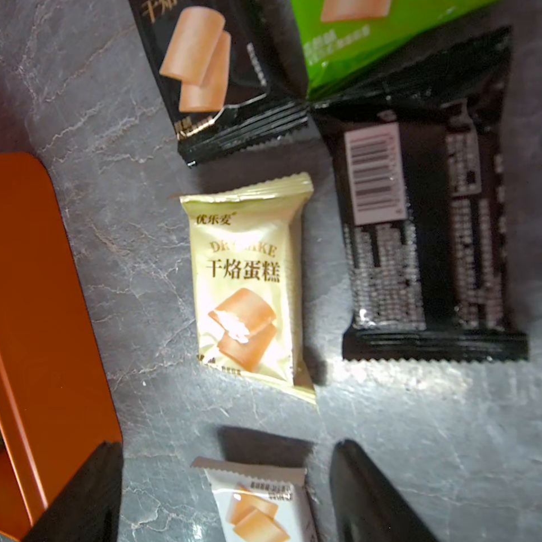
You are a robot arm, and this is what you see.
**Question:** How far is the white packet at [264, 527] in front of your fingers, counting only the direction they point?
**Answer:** 4.0 centimetres.

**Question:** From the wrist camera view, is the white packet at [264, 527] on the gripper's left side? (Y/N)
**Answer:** N.

